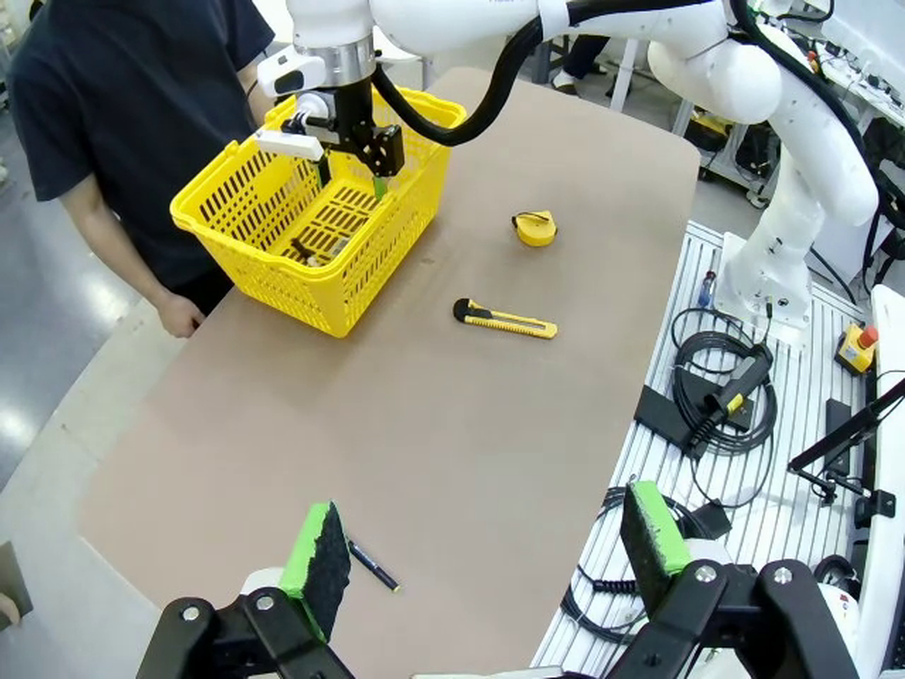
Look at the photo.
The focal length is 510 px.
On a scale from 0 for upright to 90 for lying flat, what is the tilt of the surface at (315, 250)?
around 87°
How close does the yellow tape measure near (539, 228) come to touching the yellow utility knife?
around 13 cm
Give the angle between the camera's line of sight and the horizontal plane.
around 58°
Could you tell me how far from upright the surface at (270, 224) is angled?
around 5°
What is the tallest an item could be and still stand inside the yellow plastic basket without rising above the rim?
around 18 cm
